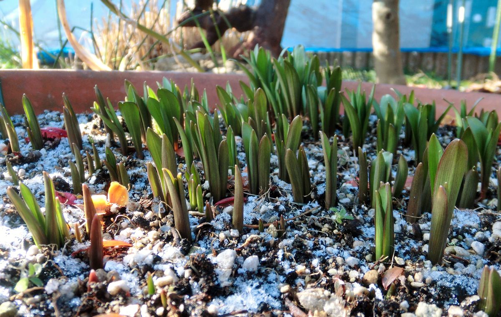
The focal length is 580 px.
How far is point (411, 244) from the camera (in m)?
0.352
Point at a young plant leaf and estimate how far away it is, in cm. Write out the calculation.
Pixel: (238, 201)
Edge pixels: (237, 165), (239, 231)
Span in the image = sqrt((239 - 237)**2 + (231 - 165)**2) = 66 px
Real span ~ 3.9 cm
Depth = focal length * real span / span in the image = 580 * 3.9 / 66 = 34.3 cm
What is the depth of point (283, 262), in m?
0.332
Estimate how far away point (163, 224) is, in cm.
35.7
